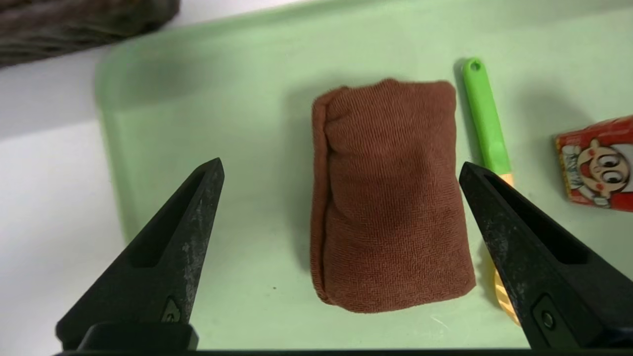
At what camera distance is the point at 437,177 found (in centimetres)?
15.6

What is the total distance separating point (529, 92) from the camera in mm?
212

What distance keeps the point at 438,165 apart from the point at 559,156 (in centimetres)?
11.6

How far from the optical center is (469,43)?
213 mm

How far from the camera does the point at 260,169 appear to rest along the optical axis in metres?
0.218

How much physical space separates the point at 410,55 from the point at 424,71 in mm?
14

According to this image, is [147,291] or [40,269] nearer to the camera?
[147,291]

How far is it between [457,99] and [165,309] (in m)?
0.209

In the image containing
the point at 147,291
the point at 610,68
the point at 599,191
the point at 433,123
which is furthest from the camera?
the point at 610,68

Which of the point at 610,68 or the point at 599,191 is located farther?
the point at 610,68

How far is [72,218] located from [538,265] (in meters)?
0.272

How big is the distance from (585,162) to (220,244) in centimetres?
23.5

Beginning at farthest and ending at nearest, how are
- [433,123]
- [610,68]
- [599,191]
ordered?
[610,68] > [599,191] > [433,123]

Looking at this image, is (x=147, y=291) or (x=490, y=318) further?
(x=490, y=318)

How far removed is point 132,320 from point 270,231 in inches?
6.19

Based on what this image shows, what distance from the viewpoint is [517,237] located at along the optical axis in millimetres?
87

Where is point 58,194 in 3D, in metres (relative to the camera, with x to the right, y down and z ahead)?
(-0.184, 0.010, 0.225)

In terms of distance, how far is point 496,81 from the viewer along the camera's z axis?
0.698 ft

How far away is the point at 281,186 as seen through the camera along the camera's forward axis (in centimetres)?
21.8

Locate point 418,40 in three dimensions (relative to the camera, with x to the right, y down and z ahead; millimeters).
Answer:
(69, -94, 214)

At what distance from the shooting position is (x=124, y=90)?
0.219 metres

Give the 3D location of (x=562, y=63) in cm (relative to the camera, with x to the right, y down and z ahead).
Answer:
(16.6, -7.8, 21.2)

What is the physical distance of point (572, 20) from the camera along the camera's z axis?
211mm
